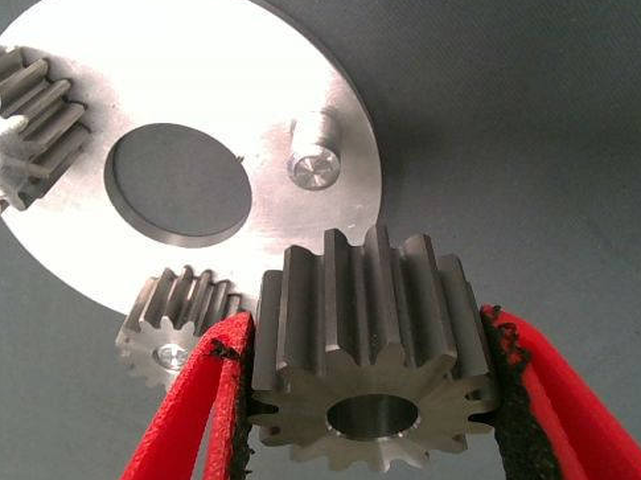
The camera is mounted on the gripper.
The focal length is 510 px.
### In terms of distance to the camera, which is greater: the smaller gear near <175, 308> or the round plate near <153, 46>? Use a full sentence.
Of the smaller gear near <175, 308> and the round plate near <153, 46>, the more distant from the viewpoint is the smaller gear.

### Before I do anything, I need to know how wide the larger gear near <372, 370> is. Measure in m. Roughly is fine. Use a full sentence.
The breadth of the larger gear near <372, 370> is about 0.04 metres.

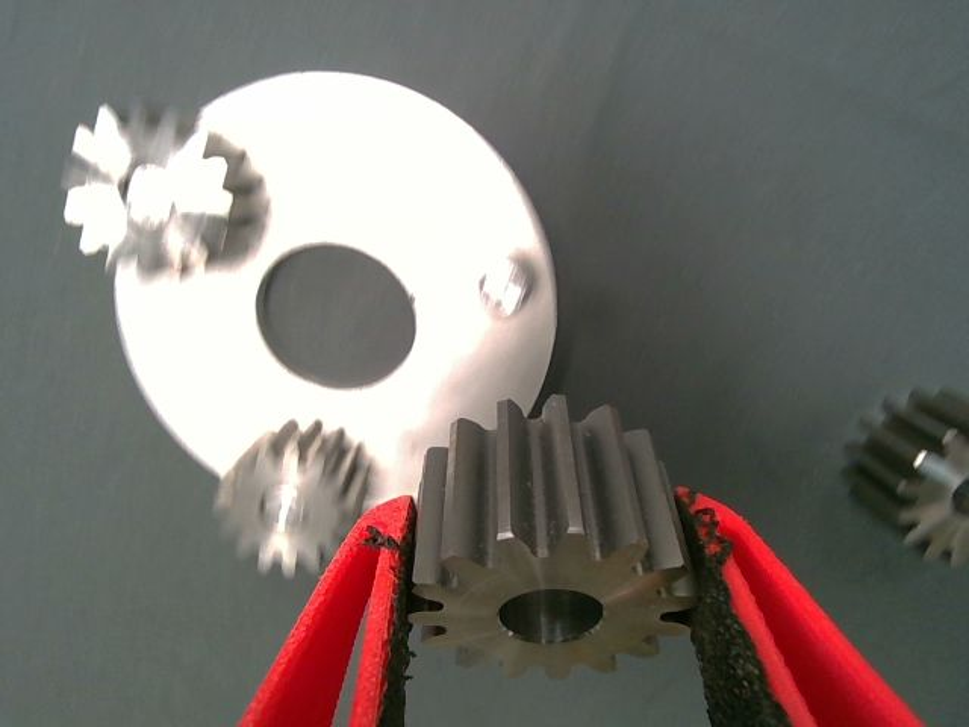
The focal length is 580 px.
### In terms of distance to the camera, which is greater: the larger gear near <553, 567> or the round plate near <371, 170>? Use a full sentence.
Of the larger gear near <553, 567> and the round plate near <371, 170>, the more distant from the viewpoint is the round plate.

